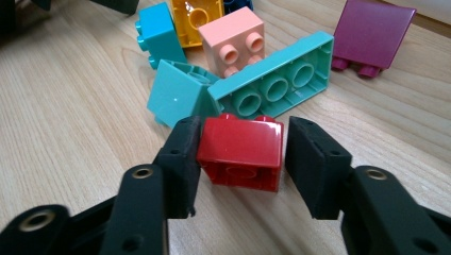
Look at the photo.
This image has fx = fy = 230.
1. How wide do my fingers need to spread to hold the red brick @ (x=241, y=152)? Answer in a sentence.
Side to side, the width of the red brick @ (x=241, y=152) is about 3.0 cm.
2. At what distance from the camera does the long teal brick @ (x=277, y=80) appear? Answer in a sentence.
The distance from the camera to the long teal brick @ (x=277, y=80) is 11.0 cm.
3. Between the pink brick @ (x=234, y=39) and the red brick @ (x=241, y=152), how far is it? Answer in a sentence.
Measured in 3D, the distance from the red brick @ (x=241, y=152) to the pink brick @ (x=234, y=39) is 7.0 cm.
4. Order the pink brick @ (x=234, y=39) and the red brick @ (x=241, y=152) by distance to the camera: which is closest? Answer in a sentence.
Weighing the pink brick @ (x=234, y=39) against the red brick @ (x=241, y=152) for camera distance, the nearer is the red brick.
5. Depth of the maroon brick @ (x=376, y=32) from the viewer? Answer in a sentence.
The estimated depth of the maroon brick @ (x=376, y=32) from the camera is 11.6 cm.
